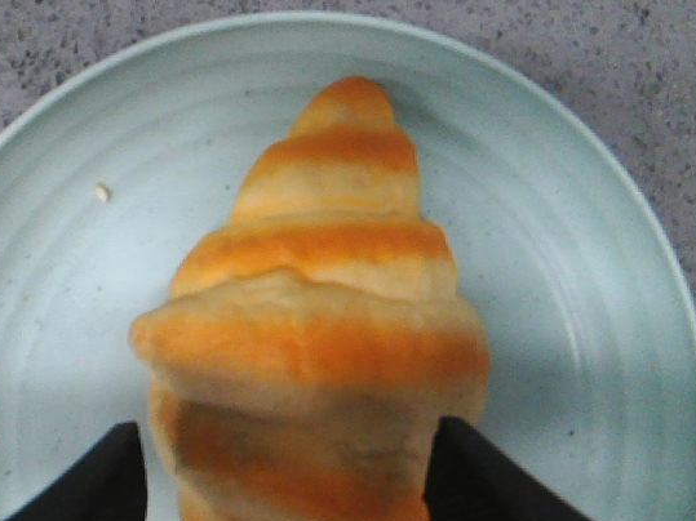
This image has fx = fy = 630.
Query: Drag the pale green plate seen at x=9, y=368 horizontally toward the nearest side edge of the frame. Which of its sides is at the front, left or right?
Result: Left
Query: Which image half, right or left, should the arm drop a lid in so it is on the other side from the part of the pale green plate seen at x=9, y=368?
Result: Right
